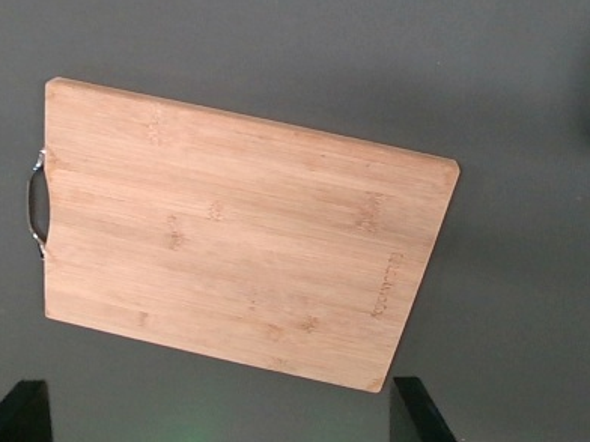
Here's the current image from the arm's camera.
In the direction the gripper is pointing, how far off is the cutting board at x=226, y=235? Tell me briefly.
Looks like 33.4cm.

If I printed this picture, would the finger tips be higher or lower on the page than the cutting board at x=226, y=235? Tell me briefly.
In the picture, the finger tips appear lower than the cutting board at x=226, y=235.

